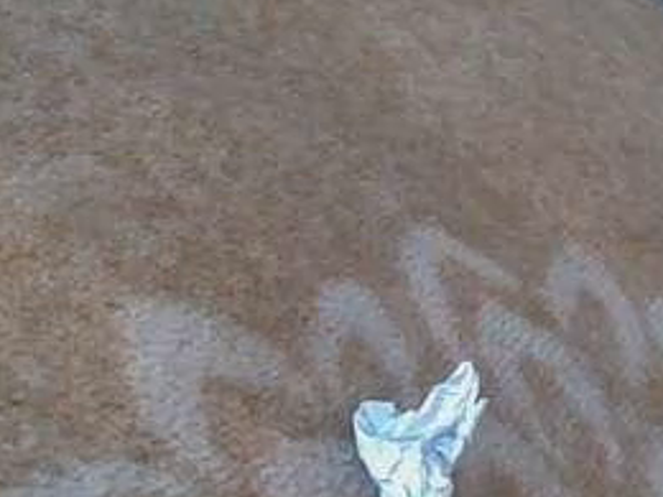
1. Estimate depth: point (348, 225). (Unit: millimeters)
Depth: 302 millimeters.
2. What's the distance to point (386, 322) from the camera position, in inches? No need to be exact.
Its depth is about 11 inches.
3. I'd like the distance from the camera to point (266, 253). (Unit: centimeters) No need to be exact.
The camera is 28 centimeters from point (266, 253).
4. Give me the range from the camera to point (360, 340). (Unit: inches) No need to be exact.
11 inches.
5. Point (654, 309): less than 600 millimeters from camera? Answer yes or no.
Yes.
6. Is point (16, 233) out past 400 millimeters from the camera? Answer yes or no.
No.
